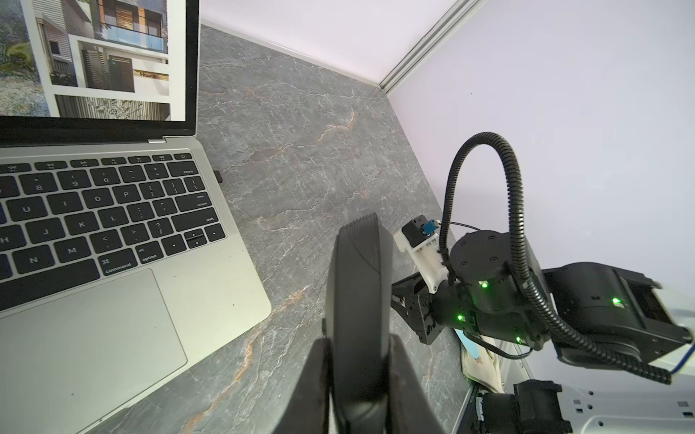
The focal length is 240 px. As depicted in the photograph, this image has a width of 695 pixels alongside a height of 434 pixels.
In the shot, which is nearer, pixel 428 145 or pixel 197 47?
pixel 197 47

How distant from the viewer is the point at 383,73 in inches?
29.82

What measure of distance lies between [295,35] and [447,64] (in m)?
0.430

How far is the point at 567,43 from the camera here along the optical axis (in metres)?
0.530

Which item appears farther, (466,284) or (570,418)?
(570,418)

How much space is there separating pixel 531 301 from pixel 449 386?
32.2 cm

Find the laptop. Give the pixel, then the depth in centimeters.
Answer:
(211, 285), 25.0 centimeters

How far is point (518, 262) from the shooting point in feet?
0.597

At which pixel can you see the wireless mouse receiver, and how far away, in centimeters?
[217, 176], 29.7 centimeters

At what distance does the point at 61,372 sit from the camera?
16.6 centimetres

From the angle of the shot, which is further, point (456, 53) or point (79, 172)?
point (456, 53)

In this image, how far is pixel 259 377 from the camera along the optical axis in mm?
247

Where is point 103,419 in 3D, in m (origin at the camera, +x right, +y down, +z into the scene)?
(-0.172, 0.135, 0.170)

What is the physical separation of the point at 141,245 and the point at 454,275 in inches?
11.29

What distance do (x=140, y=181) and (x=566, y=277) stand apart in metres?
0.416

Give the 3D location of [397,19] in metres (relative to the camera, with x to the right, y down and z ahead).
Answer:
(0.115, -0.442, 0.593)

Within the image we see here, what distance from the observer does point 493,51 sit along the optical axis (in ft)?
2.024

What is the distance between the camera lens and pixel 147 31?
0.678ft

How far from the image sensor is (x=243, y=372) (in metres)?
0.240
